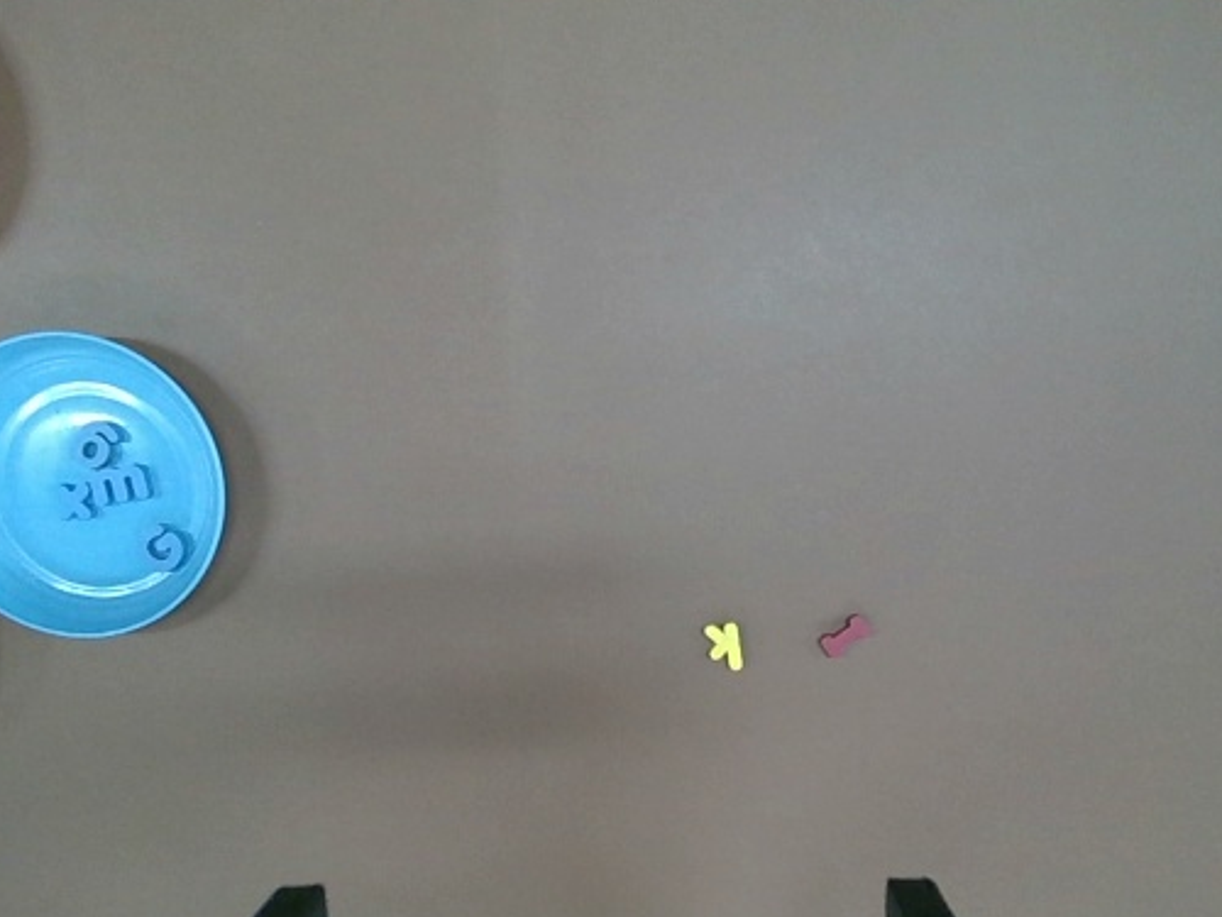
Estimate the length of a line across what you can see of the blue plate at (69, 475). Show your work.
Real span ≈ 19.6 cm
Edge pixels: (70, 333), (70, 634)
Apparent span = 634 - 333 = 301 px
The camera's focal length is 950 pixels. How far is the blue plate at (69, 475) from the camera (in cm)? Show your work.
Depth = focal length × real span / apparent span = 950 × 19.6 / 301 = 61.9 cm
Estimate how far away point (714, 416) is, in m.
0.624
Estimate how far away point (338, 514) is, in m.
0.636
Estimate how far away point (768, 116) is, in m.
0.592
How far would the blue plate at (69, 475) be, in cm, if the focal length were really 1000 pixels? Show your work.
Depth = focal length × real span / apparent span = 1000 × 19.6 / 301 = 65.1 cm
